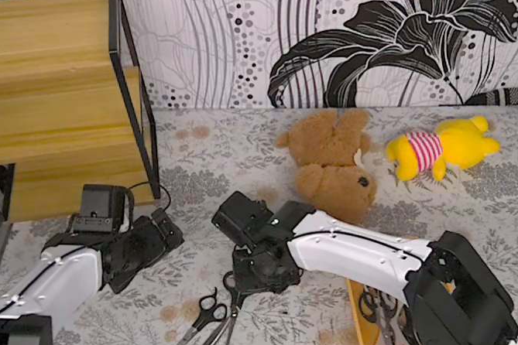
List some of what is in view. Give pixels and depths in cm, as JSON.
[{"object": "wooden shelf black frame", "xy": [60, 124], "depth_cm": 98.8}, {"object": "yellow plush toy", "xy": [409, 155], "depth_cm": 107.3}]
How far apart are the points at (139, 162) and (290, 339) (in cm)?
39.4
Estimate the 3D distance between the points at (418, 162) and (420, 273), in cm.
53.0
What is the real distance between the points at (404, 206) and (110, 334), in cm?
57.1
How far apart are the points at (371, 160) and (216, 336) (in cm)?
47.2
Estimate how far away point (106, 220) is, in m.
0.735
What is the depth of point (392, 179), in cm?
111.5
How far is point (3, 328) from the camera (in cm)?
49.1
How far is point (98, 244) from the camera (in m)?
0.671
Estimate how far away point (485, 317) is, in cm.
59.0
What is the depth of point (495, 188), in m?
1.102
